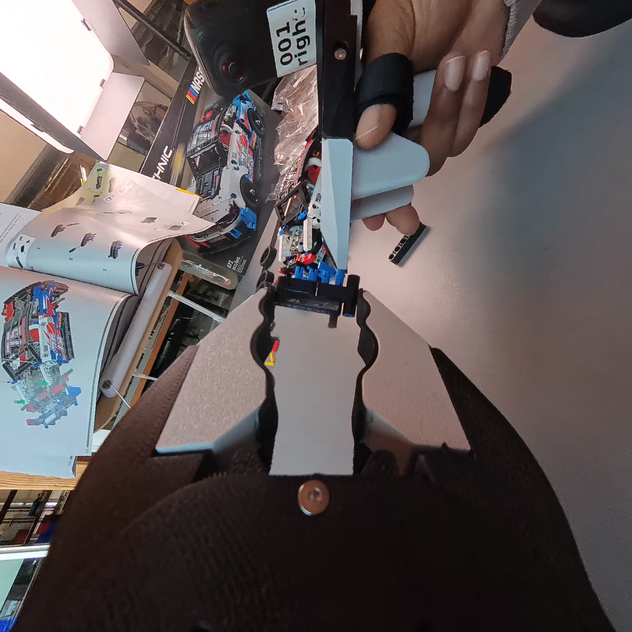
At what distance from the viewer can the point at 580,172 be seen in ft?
0.472

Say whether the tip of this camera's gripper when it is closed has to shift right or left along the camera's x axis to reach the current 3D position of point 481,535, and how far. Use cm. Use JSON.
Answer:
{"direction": "right", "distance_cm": 2.8}

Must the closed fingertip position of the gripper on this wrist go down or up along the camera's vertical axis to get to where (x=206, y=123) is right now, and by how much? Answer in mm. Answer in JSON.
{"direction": "up", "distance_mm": 384}

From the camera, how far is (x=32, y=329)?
0.341m

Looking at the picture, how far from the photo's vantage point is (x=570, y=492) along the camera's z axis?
0.106 meters

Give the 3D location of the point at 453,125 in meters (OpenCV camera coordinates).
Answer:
(0.083, -0.116, 0.161)

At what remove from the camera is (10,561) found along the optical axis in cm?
270.7

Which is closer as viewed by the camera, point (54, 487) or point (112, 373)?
point (112, 373)

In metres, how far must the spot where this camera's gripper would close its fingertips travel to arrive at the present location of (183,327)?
1.738

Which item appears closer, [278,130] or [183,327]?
[278,130]

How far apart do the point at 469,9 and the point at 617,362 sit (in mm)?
188

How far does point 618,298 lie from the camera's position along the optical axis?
11.5cm

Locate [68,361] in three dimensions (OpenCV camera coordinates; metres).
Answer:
(-0.314, 0.058, 0.336)

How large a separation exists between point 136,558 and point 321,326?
0.255 metres

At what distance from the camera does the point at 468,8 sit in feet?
0.457

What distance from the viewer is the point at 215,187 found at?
578 mm

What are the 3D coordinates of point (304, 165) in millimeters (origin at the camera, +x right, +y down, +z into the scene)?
(-14, -184, 323)

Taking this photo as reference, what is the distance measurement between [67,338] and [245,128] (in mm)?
532

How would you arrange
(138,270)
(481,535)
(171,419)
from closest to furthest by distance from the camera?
(481,535)
(171,419)
(138,270)

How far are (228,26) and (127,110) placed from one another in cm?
51.8

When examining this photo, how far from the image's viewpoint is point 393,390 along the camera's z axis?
7.7 centimetres

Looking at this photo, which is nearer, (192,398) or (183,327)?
(192,398)

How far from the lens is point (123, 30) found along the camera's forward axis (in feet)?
1.468

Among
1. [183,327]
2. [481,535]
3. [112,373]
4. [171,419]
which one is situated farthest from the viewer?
[183,327]

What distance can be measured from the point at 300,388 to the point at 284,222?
225 millimetres

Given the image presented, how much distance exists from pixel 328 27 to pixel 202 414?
6.89 inches

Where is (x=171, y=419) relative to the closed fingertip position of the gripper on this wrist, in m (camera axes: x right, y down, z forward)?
(-0.037, 0.041, -0.084)
